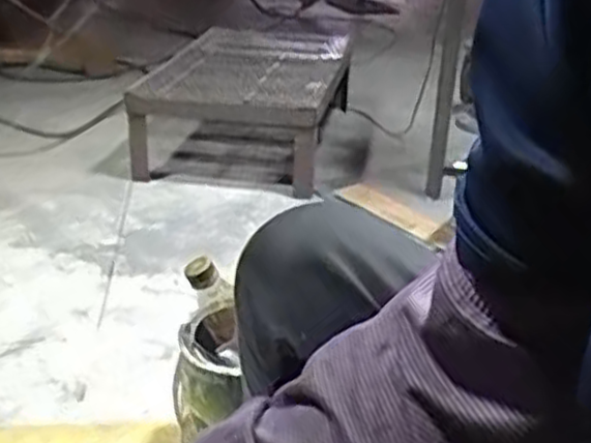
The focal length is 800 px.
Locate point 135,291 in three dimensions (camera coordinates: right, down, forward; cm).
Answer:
(-24.7, 10.8, 123.1)

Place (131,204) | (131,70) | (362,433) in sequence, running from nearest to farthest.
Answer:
1. (362,433)
2. (131,204)
3. (131,70)

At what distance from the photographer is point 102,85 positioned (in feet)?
6.12

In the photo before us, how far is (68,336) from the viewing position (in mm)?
1111

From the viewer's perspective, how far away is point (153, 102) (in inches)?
56.61

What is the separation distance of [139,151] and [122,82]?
0.41m

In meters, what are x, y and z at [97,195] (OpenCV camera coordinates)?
(-0.364, -0.049, 1.471)

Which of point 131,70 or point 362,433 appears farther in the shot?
point 131,70

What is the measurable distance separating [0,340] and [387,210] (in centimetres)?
73.5

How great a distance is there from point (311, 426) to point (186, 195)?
45.96 inches

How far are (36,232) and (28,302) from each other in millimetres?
208

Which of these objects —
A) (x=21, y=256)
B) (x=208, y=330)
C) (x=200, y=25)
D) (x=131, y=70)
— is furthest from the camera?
(x=200, y=25)

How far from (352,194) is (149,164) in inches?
16.20

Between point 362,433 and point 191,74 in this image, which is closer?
point 362,433

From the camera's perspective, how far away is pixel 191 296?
122.0cm

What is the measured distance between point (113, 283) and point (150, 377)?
255 mm

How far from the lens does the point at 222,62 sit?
1.66m

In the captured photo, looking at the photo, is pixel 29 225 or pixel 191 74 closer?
pixel 29 225

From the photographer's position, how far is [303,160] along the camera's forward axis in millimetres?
1606

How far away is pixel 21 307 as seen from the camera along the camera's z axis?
1147 mm

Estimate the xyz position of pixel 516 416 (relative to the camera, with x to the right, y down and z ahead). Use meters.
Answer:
(0.088, 0.078, 0.321)

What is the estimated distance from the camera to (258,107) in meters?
1.45

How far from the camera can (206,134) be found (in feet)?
5.86
